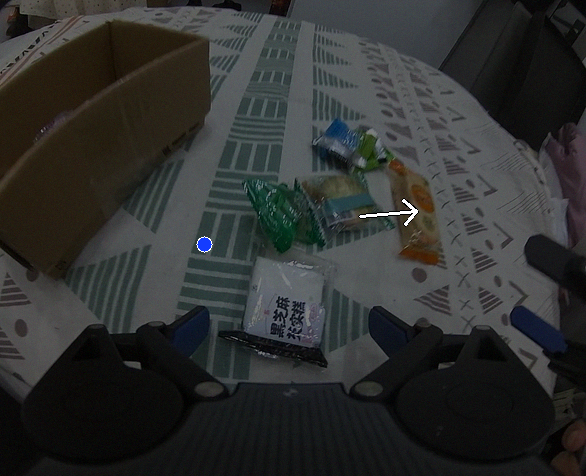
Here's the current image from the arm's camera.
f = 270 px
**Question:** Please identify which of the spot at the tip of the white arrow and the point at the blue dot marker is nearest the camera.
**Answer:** Looks like the point at the blue dot marker.

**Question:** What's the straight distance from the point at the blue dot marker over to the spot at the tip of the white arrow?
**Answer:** 7.0 inches

